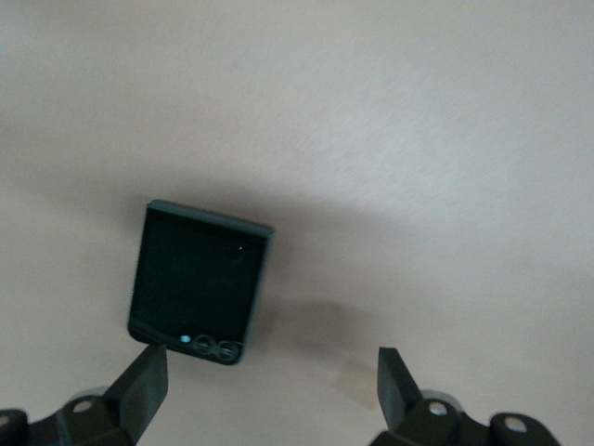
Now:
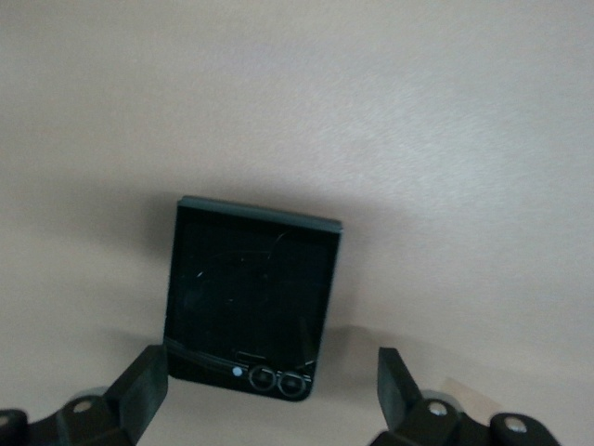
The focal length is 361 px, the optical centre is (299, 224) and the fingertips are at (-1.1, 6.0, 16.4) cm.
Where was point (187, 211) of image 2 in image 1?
[154, 212]
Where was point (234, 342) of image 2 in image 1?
[183, 316]
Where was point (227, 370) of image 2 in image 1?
[176, 337]
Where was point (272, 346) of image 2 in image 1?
[212, 321]
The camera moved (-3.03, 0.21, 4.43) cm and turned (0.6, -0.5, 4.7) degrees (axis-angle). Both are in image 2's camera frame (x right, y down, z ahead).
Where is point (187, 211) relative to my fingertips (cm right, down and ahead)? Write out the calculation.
Match in image 1: (154, 212)
Lens distortion: small
Corrected for the turn = (154, 212) rotated by (-0.6, 0.5, -4.7) degrees = (157, 228)
Shift in x = 157 - 187 = -30 px
Pixels from centre = 157 - 299 = -142 px
Depth = (focal length · move right - pixels from centre · move ahead) / shift = (361 · (-3.03) - (-142) · 4.43) / (-30) = (-1093.83 - (-629.06)) / (-30) = -464.77 / (-30) = 15.5 cm
Right of the camera = (x - centre x) · depth / focal length = (187 - 299) · 15.5 / 361 = -4.8 cm
Down from the camera = (y - centre y) · depth / focal length = (211 - 224) · 15.5 / 361 = -0.6 cm
Offset = (right, down, depth) - fingertips = (-4.8, -0.6, 15.5) - (-1.1, 6.0, 16.4) = (-3.7, -6.6, -0.9) cm
Between the fingers? no
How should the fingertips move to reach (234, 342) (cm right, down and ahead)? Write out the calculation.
Match in image 1: (183, 316)
Lens distortion: small
Corrected for the turn = (183, 316) rotated by (-0.6, 0.5, -4.7) degrees = (194, 329)
Shift in x = 194 - 234 = -40 px
Pixels from centre = 194 - 299 = -105 px
Depth = (focal length · move right - pixels from centre · move ahead) / shift = (361 · (-3.03) - (-105) · 4.43) / (-40) = (-1093.83 - (-465.15)) / (-40) = -628.68 / (-40) = 15.7 cm
Right of the camera = (x - centre x) · depth / focal length = (234 - 299) · 15.7 / 361 = -2.8 cm
Down from the camera = (y - centre y) · depth / focal length = (342 - 224) · 15.7 / 361 = 5.1 cm
Offset = (right, down, depth) - fingertips = (-2.8, 5.1, 15.7) - (-1.1, 6.0, 16.4) = (-1.7, -0.9, -0.7) cm
Between the fingers? yes
